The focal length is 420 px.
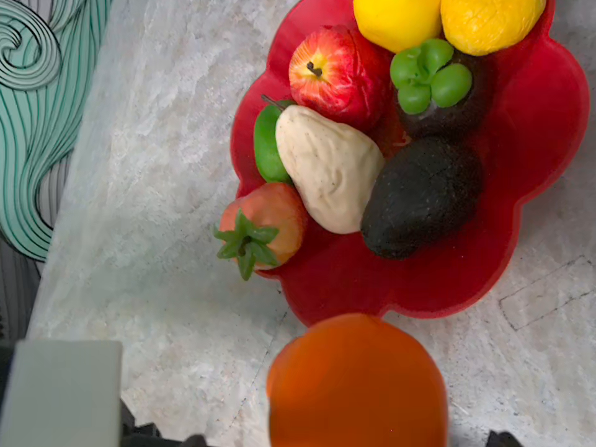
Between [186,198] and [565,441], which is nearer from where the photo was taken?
[565,441]

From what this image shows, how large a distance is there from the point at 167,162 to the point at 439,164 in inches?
14.14

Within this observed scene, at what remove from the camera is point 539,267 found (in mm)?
231

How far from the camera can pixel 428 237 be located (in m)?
0.241

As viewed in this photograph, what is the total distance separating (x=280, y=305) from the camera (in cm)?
35.2

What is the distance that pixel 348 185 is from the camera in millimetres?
264

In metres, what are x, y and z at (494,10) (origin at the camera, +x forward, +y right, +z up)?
(0.202, 0.101, 0.102)

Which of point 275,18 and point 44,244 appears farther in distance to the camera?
point 44,244

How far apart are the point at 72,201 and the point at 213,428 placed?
40.5 centimetres

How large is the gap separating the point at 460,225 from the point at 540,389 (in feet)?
0.313

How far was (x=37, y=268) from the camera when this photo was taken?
69.1cm

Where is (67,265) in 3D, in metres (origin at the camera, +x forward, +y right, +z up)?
(0.603, -0.304, -0.053)

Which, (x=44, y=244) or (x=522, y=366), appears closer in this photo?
(x=522, y=366)

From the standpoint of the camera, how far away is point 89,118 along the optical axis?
2.143 ft

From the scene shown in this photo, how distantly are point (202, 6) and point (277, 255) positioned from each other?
381mm

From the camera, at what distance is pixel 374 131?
12.37 inches

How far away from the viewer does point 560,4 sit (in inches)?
9.89

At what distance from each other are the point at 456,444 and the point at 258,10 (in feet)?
1.378

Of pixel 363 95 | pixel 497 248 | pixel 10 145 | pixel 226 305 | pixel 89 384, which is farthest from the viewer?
pixel 10 145

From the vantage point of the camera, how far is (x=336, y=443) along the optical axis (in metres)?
0.099

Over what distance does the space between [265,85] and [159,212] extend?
21.5 centimetres

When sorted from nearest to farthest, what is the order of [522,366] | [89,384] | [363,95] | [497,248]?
[89,384] → [497,248] → [522,366] → [363,95]

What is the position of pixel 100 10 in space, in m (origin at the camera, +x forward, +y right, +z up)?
(0.734, -0.322, 0.331)
